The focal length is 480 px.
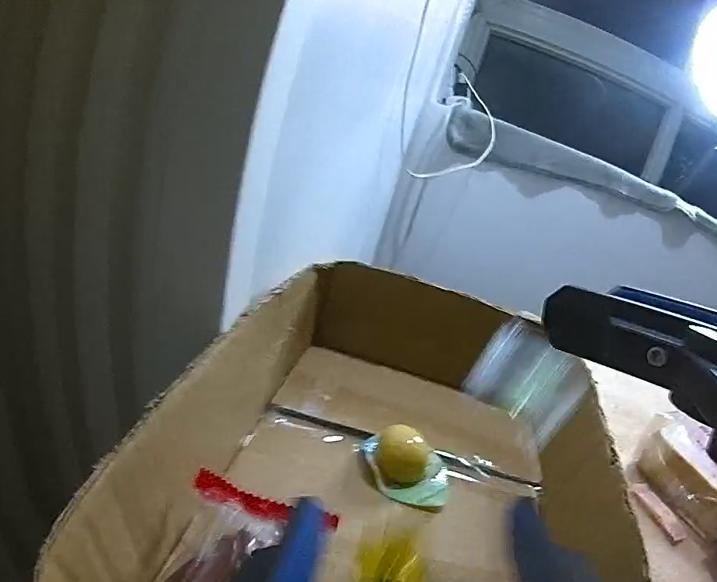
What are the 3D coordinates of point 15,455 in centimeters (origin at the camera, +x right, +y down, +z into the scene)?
(-22.1, 8.8, 23.3)

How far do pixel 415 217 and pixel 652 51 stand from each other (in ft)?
3.82

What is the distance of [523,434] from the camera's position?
0.915ft

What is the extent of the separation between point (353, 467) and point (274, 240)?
0.13m

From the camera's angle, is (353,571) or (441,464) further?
(441,464)

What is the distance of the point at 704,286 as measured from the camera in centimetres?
74.6

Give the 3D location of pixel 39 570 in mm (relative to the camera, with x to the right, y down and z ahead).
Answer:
(-79, 59, 80)

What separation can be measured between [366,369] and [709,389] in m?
0.24

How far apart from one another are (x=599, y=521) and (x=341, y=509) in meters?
0.11

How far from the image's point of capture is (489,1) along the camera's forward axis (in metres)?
1.30

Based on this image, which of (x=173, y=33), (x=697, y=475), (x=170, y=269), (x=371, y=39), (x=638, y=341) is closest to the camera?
(x=638, y=341)

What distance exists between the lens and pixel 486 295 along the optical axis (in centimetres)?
84.7

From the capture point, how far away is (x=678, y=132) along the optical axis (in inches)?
51.27

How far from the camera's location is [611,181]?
0.74 meters

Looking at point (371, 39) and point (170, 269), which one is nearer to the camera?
point (170, 269)

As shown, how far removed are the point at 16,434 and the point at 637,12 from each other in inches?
70.17

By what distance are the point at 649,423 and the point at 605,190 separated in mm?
532

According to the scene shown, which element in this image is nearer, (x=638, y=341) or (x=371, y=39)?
(x=638, y=341)

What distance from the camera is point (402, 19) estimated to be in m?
0.37

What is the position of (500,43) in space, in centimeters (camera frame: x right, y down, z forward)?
(42.4, -83.0, 137.4)

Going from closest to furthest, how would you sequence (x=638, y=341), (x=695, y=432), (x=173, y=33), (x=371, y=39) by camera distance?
(x=638, y=341) < (x=173, y=33) < (x=695, y=432) < (x=371, y=39)

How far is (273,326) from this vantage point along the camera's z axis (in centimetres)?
24.4

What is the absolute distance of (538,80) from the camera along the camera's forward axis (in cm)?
139.2
